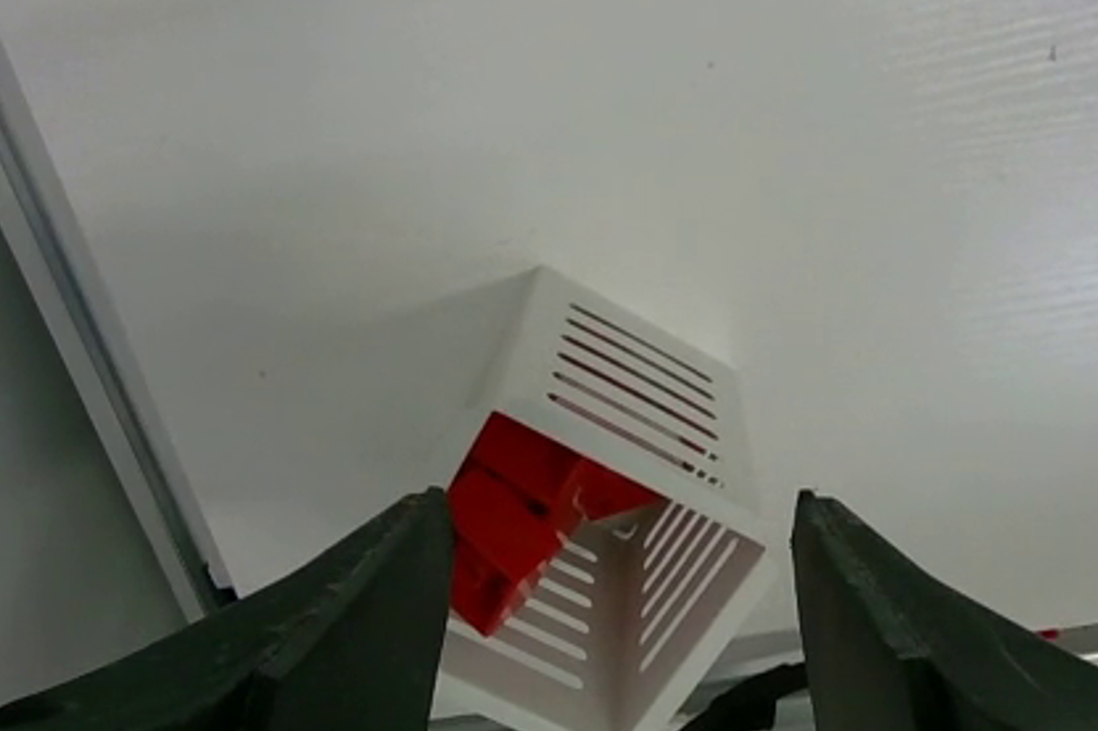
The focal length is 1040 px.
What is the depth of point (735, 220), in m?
0.322
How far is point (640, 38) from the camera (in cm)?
29.9
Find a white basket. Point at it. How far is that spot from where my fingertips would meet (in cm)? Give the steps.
Where the fingertips would meet: at (617, 518), depth ≈ 14.9 cm
White basket: at (645, 597), depth ≈ 31.6 cm
Forward = object depth - fingertip depth = 31.6 - 14.9 = 16.7 cm
Right of the fingertips ≈ 0.1 cm
Down from the fingertips ≈ 4.5 cm
Distance = √(forward² + right² + down²) = √(16.7² + 0.1² + 4.5²) = 17.3 cm
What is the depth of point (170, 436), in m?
0.356
